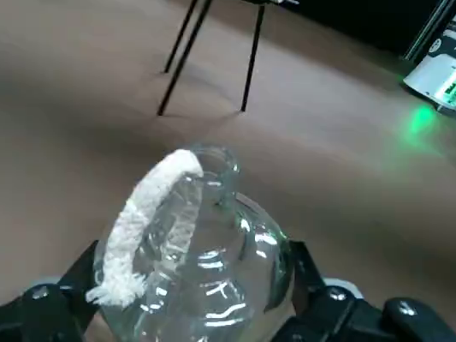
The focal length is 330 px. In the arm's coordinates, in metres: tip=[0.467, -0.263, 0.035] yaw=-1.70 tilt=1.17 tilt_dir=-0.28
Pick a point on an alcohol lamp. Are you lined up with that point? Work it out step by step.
Alcohol lamp: at (201, 252)
Going straight down, the gripper lands at: (201, 248)
Offset right in the image ~ -0.006 m
Offset up in the image ~ -0.024 m
Image right, in the arm's axes = (cos(yaw), sin(yaw)) = (cos(-1.70), sin(-1.70)) = (-0.129, -0.992)
Image up, in the arm's axes = (-sin(yaw), cos(yaw)) = (0.992, -0.129)
Move = offset right * image right + offset up * image up = -0.006 * (-0.129, -0.992) + (-0.024) * (0.992, -0.129) = (-0.023, 0.009) m
Target = tip + move = (0.467, -0.263) + (-0.023, 0.009) = (0.444, -0.254) m
Distance to move = sqrt((-0.023)**2 + 0.009**2) = 0.025 m
Lined up (within 0.02 m)? 0.025 >= 0.02, so no
